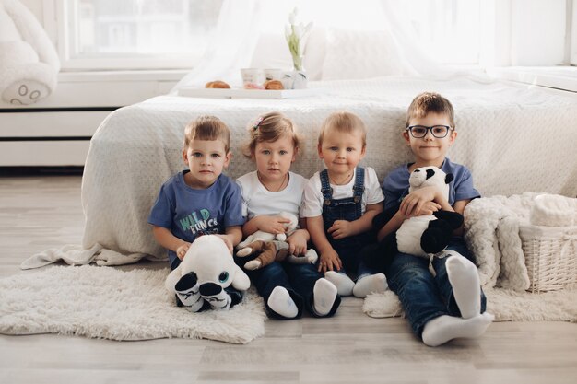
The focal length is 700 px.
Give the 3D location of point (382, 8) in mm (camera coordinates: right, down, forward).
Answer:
(505, -991, 3785)

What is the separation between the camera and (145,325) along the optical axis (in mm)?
1876

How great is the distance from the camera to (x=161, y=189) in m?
2.34

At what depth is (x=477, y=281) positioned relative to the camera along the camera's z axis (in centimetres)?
171

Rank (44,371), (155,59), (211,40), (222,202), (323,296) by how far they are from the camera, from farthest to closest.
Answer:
(155,59)
(211,40)
(222,202)
(323,296)
(44,371)

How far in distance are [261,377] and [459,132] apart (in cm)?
129

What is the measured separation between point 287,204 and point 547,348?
96cm

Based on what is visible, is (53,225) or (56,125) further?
(56,125)

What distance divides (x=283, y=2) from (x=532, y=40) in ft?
4.92

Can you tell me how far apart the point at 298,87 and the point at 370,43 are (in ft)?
3.17

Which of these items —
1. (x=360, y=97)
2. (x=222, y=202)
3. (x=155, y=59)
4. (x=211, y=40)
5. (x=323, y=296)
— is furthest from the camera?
(x=155, y=59)

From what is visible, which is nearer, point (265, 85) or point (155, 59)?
point (265, 85)

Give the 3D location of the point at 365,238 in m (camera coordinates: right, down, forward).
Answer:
(0.26, 0.16, 2.38)

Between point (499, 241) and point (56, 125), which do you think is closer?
point (499, 241)

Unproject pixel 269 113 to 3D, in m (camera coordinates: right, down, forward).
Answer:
(-0.06, -0.27, 2.38)

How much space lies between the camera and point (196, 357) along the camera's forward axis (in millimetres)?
1713

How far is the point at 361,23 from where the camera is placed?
4230 millimetres

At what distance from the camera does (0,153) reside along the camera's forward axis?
176 inches

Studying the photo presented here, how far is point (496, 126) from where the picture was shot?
252 centimetres

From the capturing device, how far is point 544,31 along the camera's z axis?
4008 millimetres

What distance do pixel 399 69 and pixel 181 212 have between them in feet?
6.76

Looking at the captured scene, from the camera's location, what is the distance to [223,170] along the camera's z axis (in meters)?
2.50

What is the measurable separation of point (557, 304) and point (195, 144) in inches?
47.3
